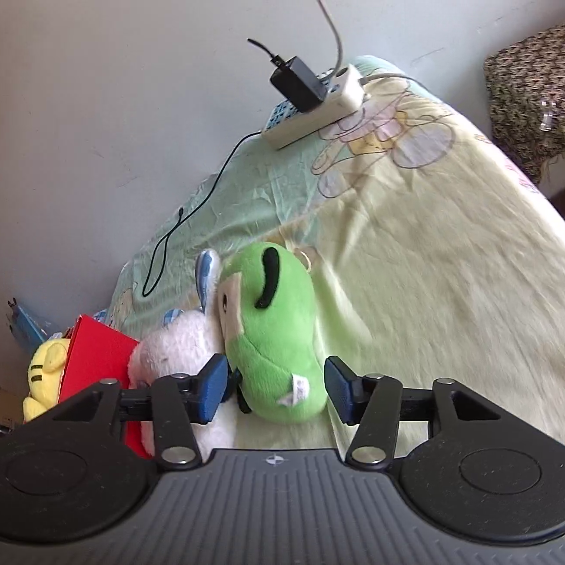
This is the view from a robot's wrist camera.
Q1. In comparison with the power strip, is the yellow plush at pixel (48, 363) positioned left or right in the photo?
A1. left

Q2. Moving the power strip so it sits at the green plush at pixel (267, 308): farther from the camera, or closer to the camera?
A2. closer

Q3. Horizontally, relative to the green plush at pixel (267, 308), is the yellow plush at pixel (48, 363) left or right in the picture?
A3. left

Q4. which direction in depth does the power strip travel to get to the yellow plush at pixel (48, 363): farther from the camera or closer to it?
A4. closer

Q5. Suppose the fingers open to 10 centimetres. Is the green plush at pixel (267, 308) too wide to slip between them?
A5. no

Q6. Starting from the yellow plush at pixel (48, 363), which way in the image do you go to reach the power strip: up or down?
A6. up

